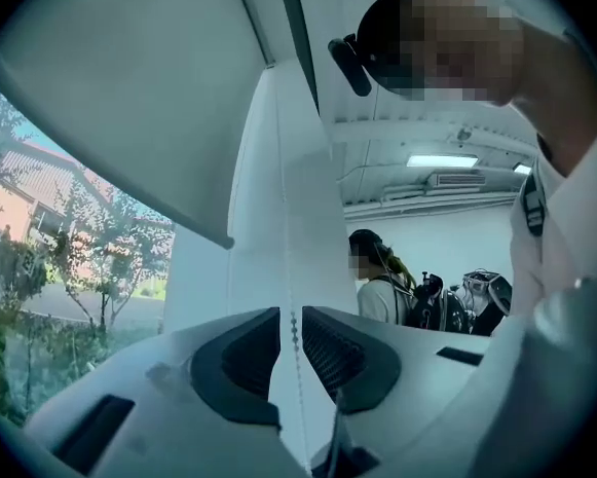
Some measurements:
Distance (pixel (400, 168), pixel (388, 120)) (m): 0.9
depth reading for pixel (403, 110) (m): 1.2
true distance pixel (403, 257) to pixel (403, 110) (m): 2.1
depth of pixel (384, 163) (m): 1.9
